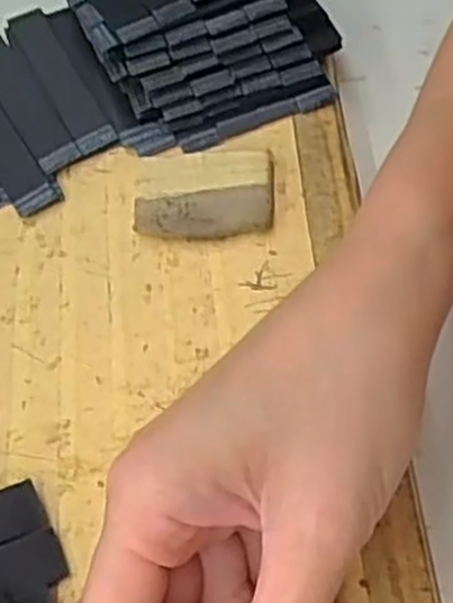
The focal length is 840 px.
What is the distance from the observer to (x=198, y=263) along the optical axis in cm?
32.3

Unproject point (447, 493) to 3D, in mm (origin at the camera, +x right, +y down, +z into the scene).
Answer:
(74, 64, 275)

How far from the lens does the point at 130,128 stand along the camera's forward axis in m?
0.359

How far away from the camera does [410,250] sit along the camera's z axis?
227mm

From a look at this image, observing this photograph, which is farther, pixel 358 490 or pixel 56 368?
pixel 56 368

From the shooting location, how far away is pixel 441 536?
0.881ft

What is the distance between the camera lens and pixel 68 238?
1.117 feet

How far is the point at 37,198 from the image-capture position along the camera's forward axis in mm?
349

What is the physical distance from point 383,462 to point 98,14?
0.787 feet

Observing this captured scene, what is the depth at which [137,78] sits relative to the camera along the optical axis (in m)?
0.351

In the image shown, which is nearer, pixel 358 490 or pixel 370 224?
pixel 358 490

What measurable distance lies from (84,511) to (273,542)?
0.092m

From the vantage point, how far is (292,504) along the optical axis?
20.5 cm

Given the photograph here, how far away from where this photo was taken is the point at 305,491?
0.203 m

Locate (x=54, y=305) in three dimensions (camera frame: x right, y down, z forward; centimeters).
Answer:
(-6.5, 0.2, 32.5)

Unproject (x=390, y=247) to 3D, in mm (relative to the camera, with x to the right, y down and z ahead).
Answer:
(45, -15, 227)

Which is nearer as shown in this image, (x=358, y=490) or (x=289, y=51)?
(x=358, y=490)

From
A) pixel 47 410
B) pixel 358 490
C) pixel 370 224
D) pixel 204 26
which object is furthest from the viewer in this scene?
pixel 204 26

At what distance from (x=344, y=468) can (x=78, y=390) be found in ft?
0.425

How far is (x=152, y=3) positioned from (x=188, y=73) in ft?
0.115

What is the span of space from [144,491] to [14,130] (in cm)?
21.2

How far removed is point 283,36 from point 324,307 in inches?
6.95

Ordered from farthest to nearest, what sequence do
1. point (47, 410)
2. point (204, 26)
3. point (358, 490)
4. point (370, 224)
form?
point (204, 26), point (47, 410), point (370, 224), point (358, 490)
